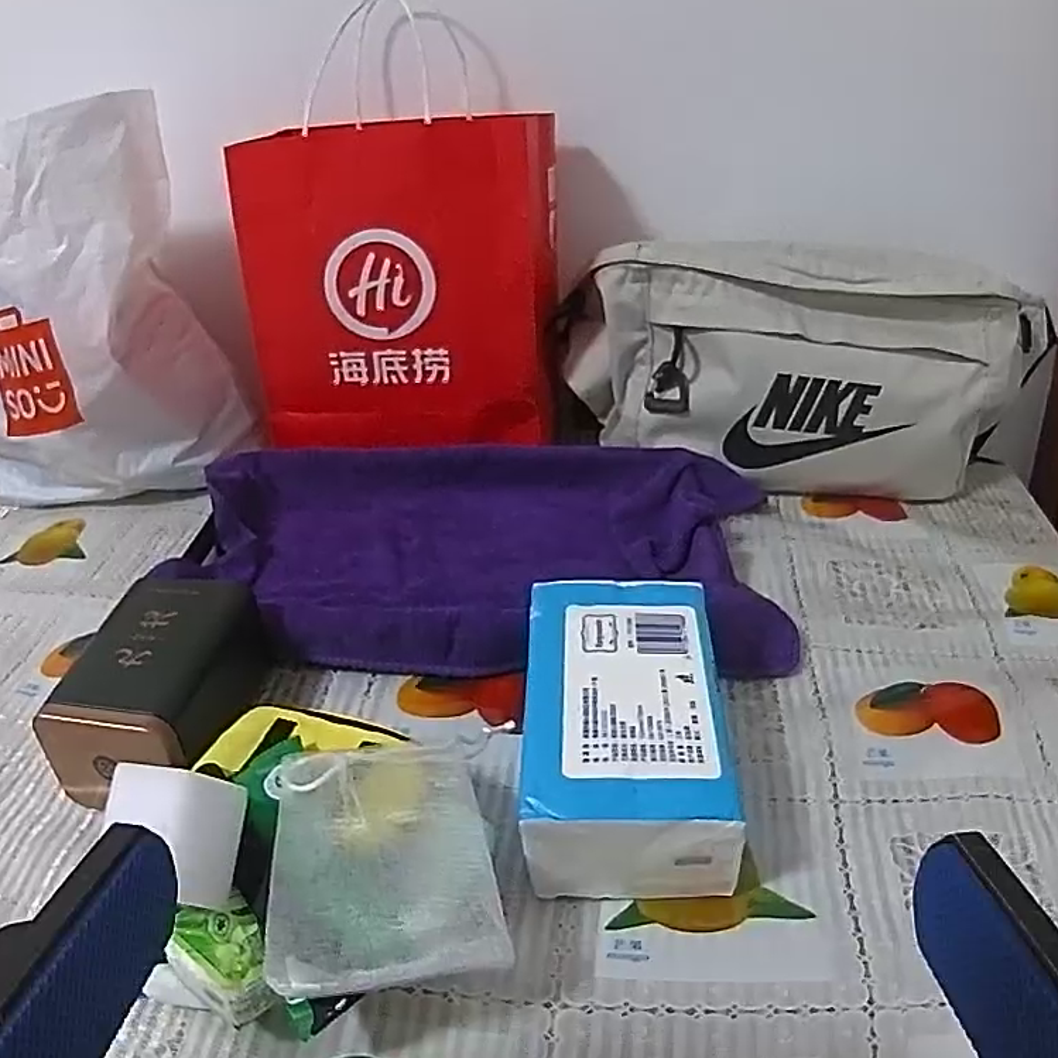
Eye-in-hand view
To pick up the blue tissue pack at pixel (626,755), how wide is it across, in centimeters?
My estimate is 8.6 cm.
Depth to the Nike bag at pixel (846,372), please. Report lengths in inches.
Around 23.5 in.
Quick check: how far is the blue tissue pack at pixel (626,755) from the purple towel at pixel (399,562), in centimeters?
Around 27.1 cm, point to point.
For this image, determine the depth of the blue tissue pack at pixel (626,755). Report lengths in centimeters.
Roughly 35.0 cm from the viewpoint.
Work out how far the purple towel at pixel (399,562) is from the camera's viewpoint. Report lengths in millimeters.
I'd say 573 mm.
